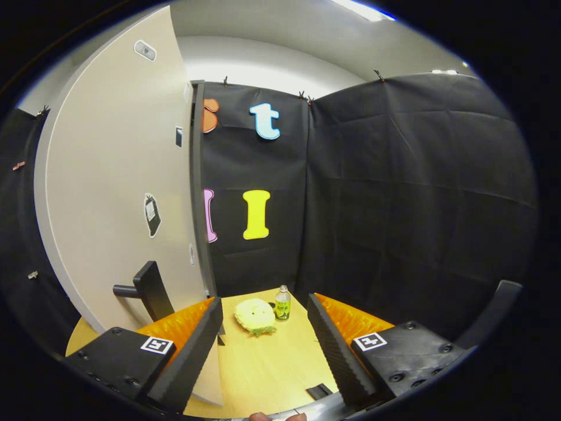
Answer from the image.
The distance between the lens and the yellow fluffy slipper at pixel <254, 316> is 624 millimeters.
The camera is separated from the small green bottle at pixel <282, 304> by 674 millimeters.
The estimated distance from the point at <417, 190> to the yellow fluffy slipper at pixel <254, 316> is 887 millimeters.
